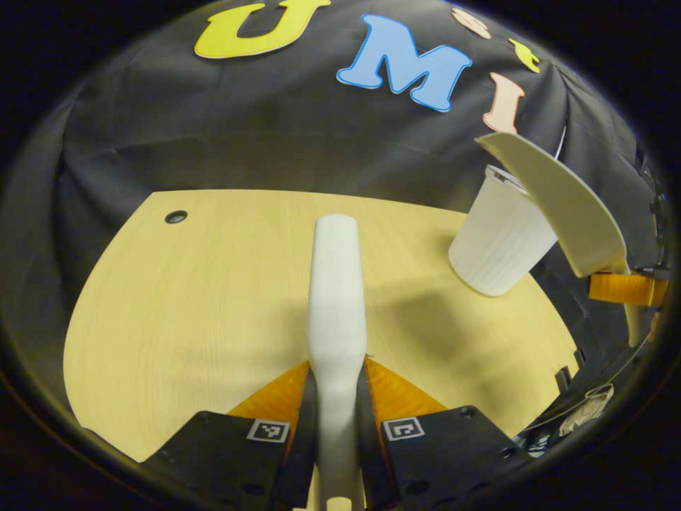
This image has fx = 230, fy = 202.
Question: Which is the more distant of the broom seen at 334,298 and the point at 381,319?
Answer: the point at 381,319

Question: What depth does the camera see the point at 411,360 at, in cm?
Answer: about 27.8 cm

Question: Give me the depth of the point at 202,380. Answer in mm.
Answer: about 193 mm

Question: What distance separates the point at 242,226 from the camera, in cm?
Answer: about 44.2 cm

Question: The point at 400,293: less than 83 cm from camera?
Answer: yes

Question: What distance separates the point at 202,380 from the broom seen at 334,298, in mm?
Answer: about 220 mm

